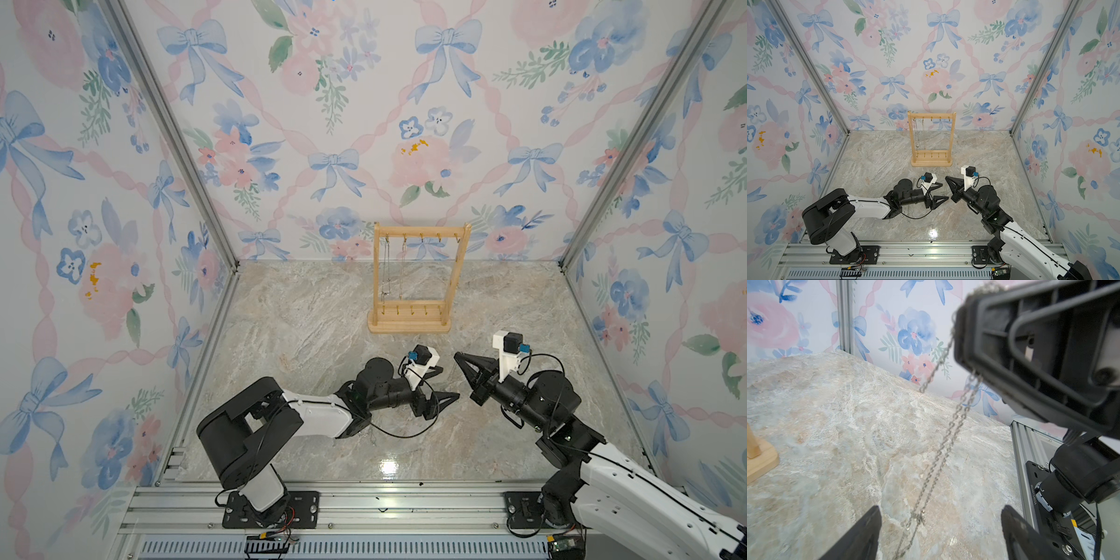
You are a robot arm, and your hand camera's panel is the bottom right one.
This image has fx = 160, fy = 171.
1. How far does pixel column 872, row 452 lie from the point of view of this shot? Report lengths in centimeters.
30 centimeters.
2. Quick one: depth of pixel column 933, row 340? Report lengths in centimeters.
54 centimeters.
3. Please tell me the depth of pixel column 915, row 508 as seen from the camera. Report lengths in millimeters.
242 millimeters.
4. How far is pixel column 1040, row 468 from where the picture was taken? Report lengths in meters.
0.38 meters.
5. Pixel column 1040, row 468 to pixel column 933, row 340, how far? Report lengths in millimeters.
484 millimeters.
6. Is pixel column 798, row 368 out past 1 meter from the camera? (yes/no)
No.
